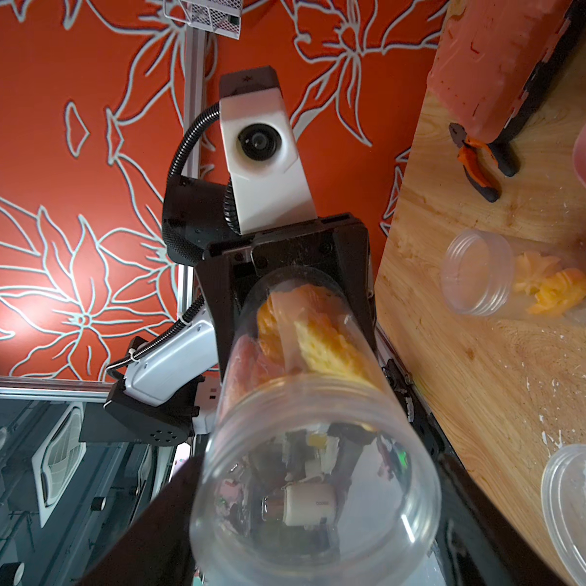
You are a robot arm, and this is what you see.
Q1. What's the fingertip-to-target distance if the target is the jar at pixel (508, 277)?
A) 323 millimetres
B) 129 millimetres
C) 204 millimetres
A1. C

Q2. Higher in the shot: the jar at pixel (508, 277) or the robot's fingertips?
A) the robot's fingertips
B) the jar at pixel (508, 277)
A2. B

